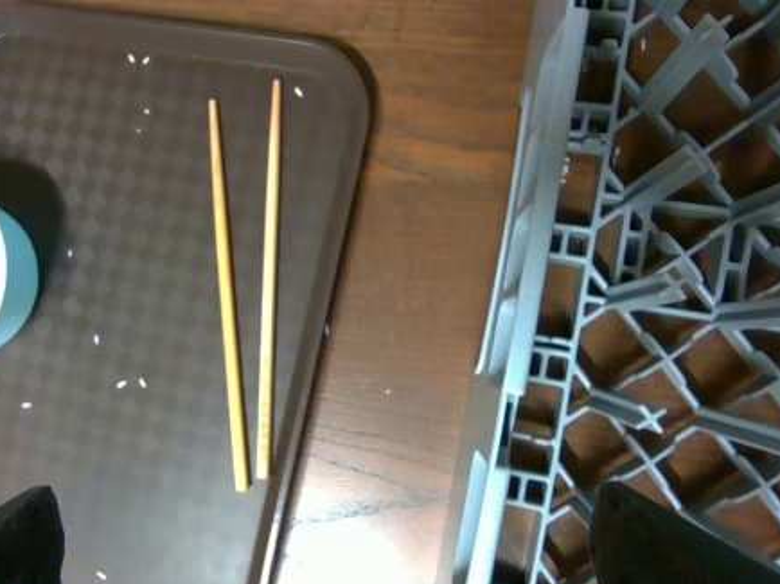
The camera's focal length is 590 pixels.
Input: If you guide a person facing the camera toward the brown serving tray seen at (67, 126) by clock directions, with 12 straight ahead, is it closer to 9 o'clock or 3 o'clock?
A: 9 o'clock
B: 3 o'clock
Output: B
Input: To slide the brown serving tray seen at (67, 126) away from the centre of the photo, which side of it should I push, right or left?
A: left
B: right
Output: B
